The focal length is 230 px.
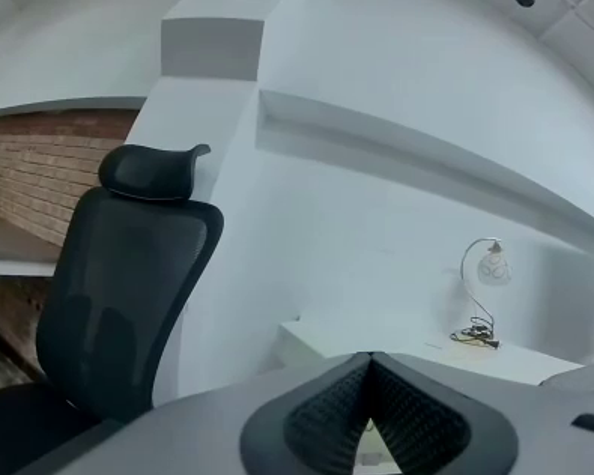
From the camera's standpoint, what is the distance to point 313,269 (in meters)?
0.795

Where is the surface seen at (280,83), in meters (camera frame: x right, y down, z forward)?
(-0.085, -0.543, 0.740)

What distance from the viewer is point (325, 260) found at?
0.797 metres

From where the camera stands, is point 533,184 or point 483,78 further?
point 483,78

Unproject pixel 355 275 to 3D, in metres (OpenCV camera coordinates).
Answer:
(0.204, 0.138, 0.782)

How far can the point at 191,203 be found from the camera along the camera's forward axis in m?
0.517

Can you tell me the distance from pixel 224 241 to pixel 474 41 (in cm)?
165.0

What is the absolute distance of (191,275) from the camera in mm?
462

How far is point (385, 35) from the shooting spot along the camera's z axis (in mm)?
774

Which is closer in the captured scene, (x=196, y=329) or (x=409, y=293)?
(x=196, y=329)

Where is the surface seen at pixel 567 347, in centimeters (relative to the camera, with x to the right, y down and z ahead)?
(148.7, 67.9, 62.1)

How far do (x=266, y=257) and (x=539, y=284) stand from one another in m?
1.306

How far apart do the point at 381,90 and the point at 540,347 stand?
4.819 ft

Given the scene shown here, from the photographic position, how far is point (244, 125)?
72.9cm

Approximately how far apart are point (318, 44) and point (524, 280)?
4.689ft

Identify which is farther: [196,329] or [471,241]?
[471,241]

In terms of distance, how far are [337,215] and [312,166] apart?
217mm

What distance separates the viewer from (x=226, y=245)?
821 millimetres

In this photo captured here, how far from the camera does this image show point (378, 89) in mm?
721

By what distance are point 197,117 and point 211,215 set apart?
418 mm

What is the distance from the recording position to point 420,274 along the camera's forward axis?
2.514 ft
